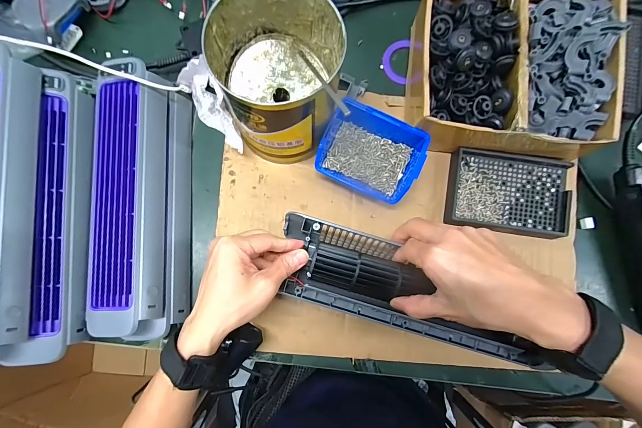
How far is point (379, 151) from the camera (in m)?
0.330
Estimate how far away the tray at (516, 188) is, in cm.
36.9
